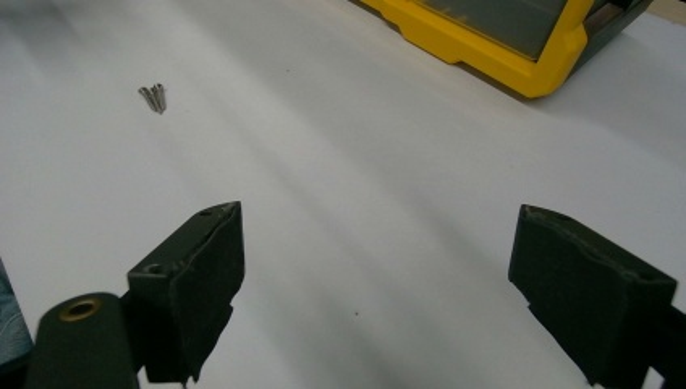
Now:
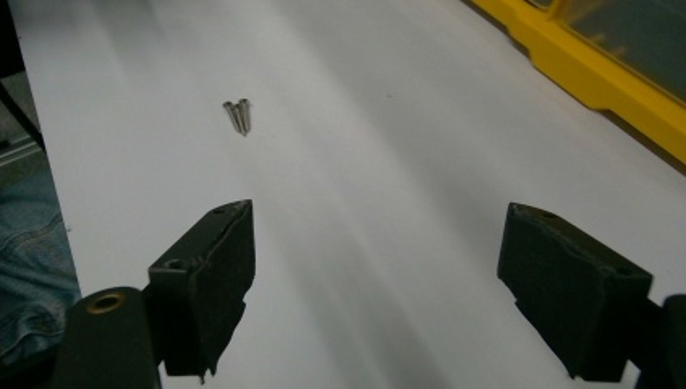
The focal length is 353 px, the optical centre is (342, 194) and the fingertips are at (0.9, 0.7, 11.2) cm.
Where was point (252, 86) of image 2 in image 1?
[165, 74]
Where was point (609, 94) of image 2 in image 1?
[459, 49]
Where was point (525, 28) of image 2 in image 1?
[392, 9]
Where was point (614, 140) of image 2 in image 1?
[469, 83]
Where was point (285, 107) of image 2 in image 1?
[197, 88]
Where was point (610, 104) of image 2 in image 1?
[462, 57]
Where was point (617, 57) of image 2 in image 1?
[462, 22]
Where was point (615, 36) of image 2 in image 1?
[458, 7]
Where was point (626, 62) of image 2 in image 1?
[468, 24]
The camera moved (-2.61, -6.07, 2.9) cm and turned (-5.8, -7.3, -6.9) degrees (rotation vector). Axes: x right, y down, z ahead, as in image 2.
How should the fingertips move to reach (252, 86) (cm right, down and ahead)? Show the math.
Match in image 1: (165, 74)
Lens distortion: small
Corrected for the turn = (165, 74) rotated by (5.8, 7.3, 6.9) degrees = (229, 22)
Disparity in y = 22 - 86 = -64 px
Pixels from centre = 22 - 194 = -172 px
Depth = (focal length * move down - pixels from centre * move ahead) / disparity = (353 * (-6.07) - (-172) * 2.9) / (-64) = (-2142.71 - (-498.8)) / (-64) = -1643.91 / (-64) = 25.7 cm
Right of the camera = (x - centre x) * depth / focal length = (252 - 342) * 25.7 / 353 = -6.6 cm
Down from the camera = (y - centre y) * depth / focal length = (86 - 194) * 25.7 / 353 = -7.9 cm
From the fingertips = (right, down, depth) - fingertips = (-6.6, -7.9, 25.7) - (0.9, 0.7, 11.2) = (-7.5, -8.6, 14.5) cm
If I closed now, would that point be between the fingertips? no
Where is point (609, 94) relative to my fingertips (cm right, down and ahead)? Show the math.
Match in image 1: (459, 49)
Lens distortion: small
Corrected for the turn = (459, 49) rotated by (5.8, 7.3, 6.9) degrees = (540, 15)
Disparity in y = 15 - 94 = -79 px
Pixels from centre = 15 - 194 = -179 px
Depth = (focal length * move down - pixels from centre * move ahead) / disparity = (353 * (-6.07) - (-179) * 2.9) / (-79) = (-2142.71 - (-519.1)) / (-79) = -1623.61 / (-79) = 20.6 cm
Right of the camera: about 15.8 cm
Down from the camera: about -5.8 cm
From the fingertips = (right, down, depth) - fingertips = (15.8, -5.8, 20.6) - (0.9, 0.7, 11.2) = (14.9, -6.5, 9.4) cm
If I closed now, would that point be between the fingertips? no
